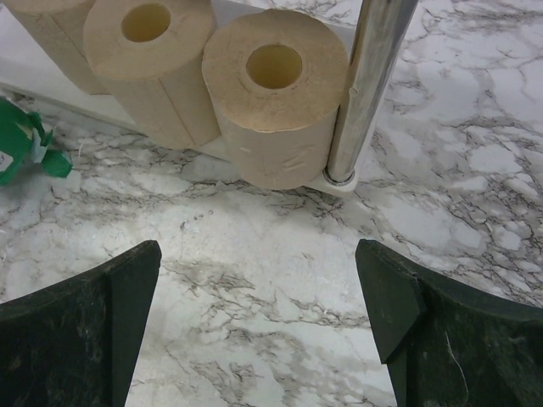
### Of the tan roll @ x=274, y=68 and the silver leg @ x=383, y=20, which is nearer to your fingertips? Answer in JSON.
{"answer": "silver leg"}

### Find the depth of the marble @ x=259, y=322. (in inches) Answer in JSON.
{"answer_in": 13.8}

